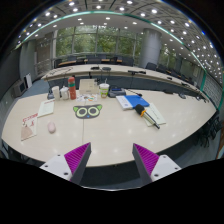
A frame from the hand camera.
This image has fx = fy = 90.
At what distance from the camera does the white cup @ (x=104, y=90) appear? Measure in inches.
31.3 in.
am i right that the blue book @ (x=133, y=100) is further from camera than the pale table @ (x=110, y=130)
Yes.
please estimate depth for the red bottle @ (x=71, y=85)
Measure in inches.
28.2 in.
Along the viewing direction, how far away is the spot at (x=132, y=70)? Measure in inches.
81.2 in.
Compute the depth of the spot at (x=46, y=116) in camera coordinates. Measure in inches.
23.0 in.
Figure out the depth difference between the spot at (x=154, y=57) and the closer spot at (x=112, y=117)
Measure in inches.
100.0 in.
Can you measure the pale table @ (x=110, y=130) to the blue book @ (x=133, y=100)? Measure in inches.
16.4 in.
Order the spot at (x=135, y=75) and the spot at (x=70, y=64) by distance to the camera: which is closest?
The spot at (x=135, y=75).
